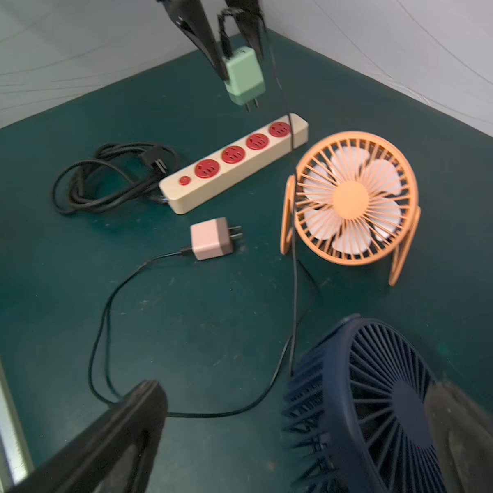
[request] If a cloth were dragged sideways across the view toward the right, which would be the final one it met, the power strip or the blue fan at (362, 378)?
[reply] the blue fan
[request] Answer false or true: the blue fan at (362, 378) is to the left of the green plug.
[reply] false
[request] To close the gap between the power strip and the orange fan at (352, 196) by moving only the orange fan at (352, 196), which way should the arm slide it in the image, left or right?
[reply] left
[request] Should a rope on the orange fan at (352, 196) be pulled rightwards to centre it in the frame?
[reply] no
